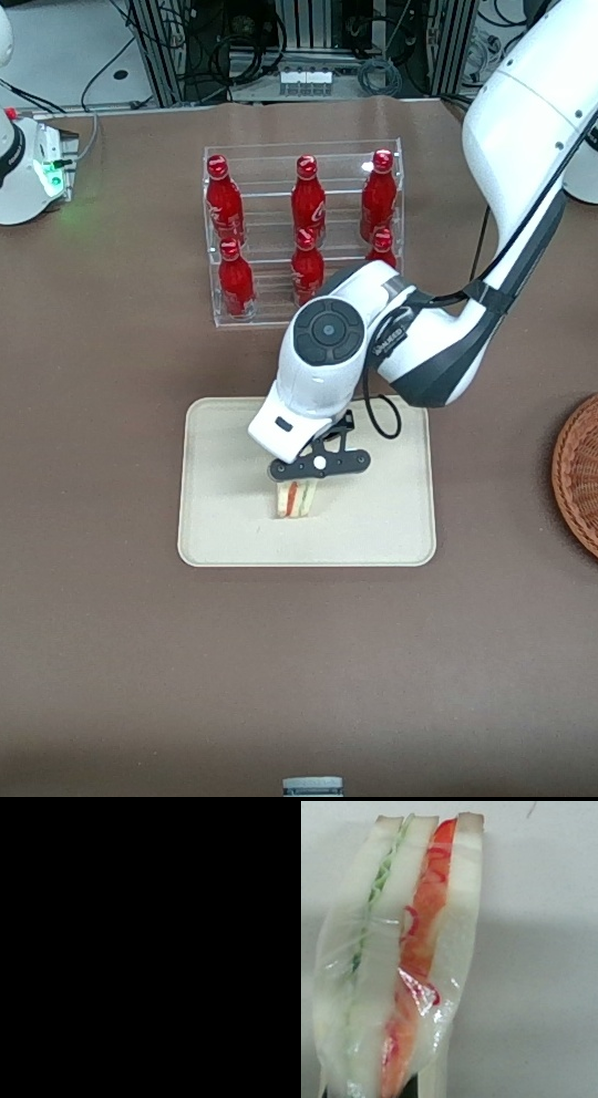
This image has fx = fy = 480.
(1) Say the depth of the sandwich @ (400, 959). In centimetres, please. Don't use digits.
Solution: Fourteen centimetres.
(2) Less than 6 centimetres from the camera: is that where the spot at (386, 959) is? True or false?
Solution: False.
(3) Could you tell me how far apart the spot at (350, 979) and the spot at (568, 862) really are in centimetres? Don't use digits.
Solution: Fourteen centimetres.
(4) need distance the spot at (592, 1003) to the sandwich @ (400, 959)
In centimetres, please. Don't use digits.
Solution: Fifteen centimetres.
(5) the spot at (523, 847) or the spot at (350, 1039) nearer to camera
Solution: The spot at (350, 1039).
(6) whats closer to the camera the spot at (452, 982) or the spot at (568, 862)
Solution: The spot at (452, 982).
